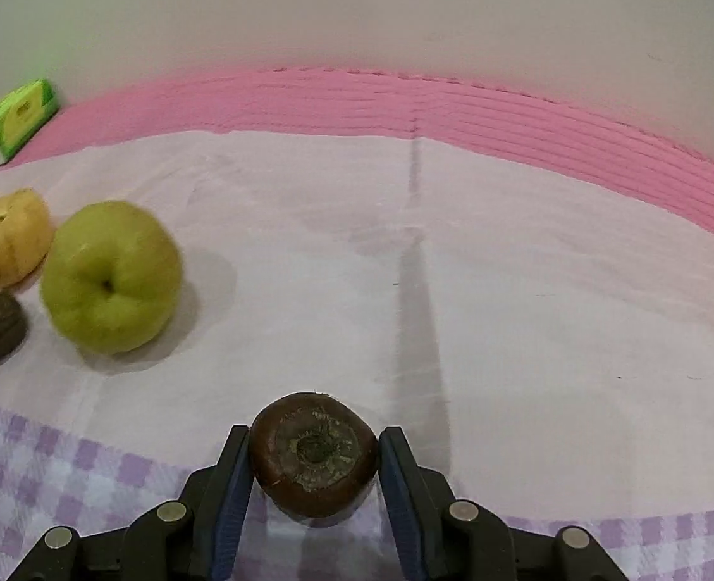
farther from viewpoint the spot at x=324, y=339 vs the spot at x=374, y=131 = spot at x=374, y=131
the spot at x=439, y=288 to the spot at x=190, y=350 dist (centimetres) = 11
camera-to-spot at x=417, y=333 distance (centimetres) = 15
distance camera to the spot at x=31, y=377 (centimetres) = 13
measured distance the spot at x=31, y=377 to the spot at x=417, y=333 (centimetres) = 18
